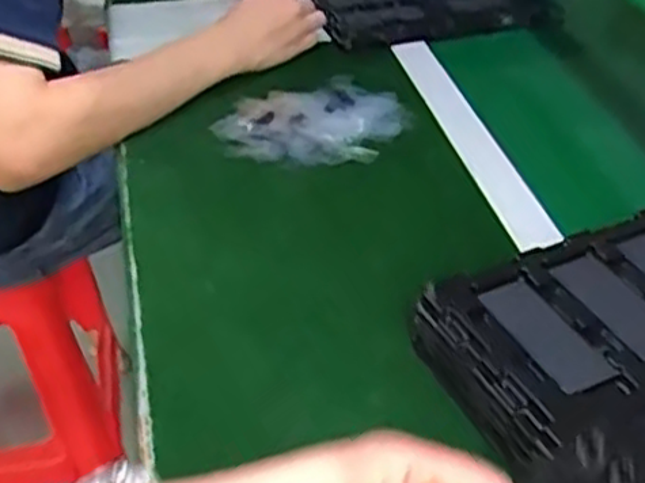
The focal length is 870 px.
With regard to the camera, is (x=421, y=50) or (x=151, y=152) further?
(x=421, y=50)

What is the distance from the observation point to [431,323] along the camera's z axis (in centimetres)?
57.1

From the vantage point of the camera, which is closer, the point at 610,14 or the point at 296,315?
the point at 296,315

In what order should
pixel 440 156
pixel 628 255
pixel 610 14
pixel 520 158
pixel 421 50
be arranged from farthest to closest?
pixel 610 14
pixel 520 158
pixel 421 50
pixel 440 156
pixel 628 255

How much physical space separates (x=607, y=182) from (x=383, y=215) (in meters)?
0.516

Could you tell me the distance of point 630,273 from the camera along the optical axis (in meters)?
0.586

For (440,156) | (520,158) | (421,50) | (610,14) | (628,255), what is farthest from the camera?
(610,14)

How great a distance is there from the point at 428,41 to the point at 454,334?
1.643 ft

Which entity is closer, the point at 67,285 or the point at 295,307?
the point at 295,307

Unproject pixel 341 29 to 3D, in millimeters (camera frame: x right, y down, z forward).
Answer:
(21, -236, 969)

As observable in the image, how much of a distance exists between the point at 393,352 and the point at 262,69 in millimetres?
390

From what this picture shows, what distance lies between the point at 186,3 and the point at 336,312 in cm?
55.5

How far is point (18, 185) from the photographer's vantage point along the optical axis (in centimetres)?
79.5

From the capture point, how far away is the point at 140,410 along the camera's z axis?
54.4cm

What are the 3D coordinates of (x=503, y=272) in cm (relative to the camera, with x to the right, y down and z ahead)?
(12.1, 2.1, 58.5)

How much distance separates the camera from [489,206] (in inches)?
27.51

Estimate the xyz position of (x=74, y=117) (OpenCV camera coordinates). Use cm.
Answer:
(-22.1, -11.1, 77.7)

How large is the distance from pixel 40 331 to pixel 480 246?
1011 mm

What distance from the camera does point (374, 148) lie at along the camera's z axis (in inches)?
31.17

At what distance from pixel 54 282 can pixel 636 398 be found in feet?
3.624

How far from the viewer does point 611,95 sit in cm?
105.4

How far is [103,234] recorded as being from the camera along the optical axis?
1.119 m

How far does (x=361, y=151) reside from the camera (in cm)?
78.8
